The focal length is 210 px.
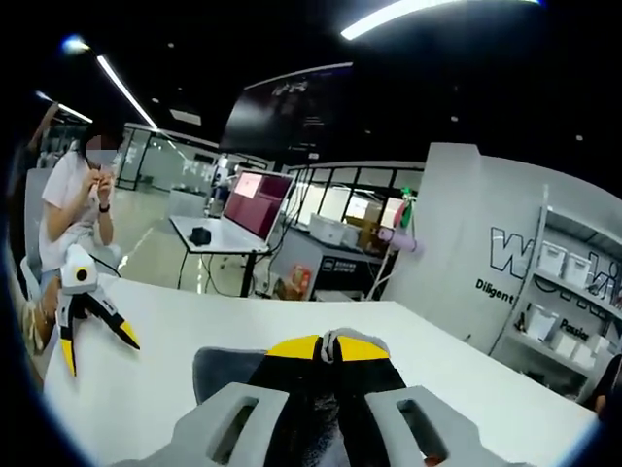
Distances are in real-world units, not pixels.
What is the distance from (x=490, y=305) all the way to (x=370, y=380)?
252.4cm

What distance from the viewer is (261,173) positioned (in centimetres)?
72.1

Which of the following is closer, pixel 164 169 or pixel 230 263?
pixel 230 263

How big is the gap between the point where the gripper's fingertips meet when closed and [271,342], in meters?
0.341

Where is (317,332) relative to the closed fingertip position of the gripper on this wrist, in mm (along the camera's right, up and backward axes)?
(-24, -182, -382)

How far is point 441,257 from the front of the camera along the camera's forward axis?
7.119ft

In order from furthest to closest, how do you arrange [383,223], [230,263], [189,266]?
1. [383,223]
2. [230,263]
3. [189,266]

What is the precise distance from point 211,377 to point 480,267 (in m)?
2.542

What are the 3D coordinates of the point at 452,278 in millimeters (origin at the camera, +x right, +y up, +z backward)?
(1530, -425, -2046)

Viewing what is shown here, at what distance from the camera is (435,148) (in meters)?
2.338

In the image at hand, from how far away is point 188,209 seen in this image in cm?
304.9

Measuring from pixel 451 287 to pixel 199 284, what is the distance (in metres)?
2.951

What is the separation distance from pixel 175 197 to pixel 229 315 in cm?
348.4

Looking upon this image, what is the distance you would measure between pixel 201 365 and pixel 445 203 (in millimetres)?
2712

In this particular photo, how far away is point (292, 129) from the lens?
54.2 cm

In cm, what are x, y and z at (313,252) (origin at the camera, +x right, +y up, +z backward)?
(-9.5, -10.9, -224.8)

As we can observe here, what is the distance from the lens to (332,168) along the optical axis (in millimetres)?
5294

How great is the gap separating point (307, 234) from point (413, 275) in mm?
1415

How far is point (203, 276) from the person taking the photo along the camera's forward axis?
228.1 centimetres

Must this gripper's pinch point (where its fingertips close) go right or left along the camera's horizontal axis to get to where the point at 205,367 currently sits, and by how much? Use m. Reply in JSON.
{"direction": "left", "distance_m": 0.185}

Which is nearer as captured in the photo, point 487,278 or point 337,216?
point 487,278

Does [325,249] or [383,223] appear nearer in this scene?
[325,249]

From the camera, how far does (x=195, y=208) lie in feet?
10.293

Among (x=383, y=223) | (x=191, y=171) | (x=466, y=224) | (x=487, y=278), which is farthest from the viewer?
(x=191, y=171)

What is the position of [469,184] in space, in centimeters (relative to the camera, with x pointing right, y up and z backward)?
(182.8, 72.0, -199.3)

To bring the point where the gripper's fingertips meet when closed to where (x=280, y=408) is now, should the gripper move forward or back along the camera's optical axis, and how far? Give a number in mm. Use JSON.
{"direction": "back", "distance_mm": 80}

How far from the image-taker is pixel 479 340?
1623 mm
